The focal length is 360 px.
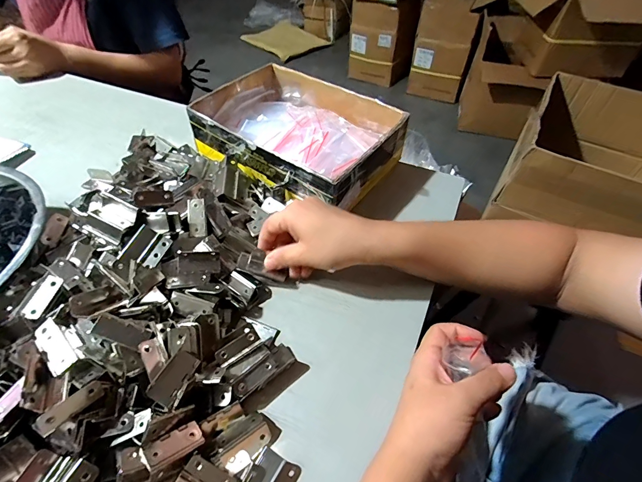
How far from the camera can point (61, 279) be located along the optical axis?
31.9 centimetres

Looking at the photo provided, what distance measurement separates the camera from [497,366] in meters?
0.28

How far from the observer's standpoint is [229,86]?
1.690ft

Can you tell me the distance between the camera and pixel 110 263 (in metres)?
0.34

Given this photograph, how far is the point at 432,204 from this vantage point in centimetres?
48.0

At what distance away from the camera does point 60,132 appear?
57.7 centimetres

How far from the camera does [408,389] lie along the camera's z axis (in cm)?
28.0

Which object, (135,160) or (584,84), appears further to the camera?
(584,84)

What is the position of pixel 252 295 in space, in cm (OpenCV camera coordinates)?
(-7.1, 5.6, 37.0)

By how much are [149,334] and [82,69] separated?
69.9 cm

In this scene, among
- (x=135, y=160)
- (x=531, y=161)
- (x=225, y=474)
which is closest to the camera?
(x=225, y=474)

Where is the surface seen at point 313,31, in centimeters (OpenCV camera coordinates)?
(-5.3, -151.2, 258.9)

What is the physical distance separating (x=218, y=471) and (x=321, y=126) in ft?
1.35

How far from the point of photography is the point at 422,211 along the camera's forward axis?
48.4 centimetres

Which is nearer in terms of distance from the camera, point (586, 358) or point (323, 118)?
point (323, 118)

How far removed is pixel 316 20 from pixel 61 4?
7.082ft

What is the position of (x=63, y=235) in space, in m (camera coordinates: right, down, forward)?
(-0.281, -0.006, 0.391)

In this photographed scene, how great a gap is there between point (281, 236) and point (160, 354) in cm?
16.0

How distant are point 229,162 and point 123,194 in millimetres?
128

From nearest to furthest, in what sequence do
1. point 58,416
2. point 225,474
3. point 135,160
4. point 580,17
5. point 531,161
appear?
point 58,416 < point 225,474 < point 135,160 < point 531,161 < point 580,17

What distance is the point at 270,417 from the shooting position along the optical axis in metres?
0.31

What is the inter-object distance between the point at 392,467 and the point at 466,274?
0.18m

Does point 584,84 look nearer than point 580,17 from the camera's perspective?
Yes
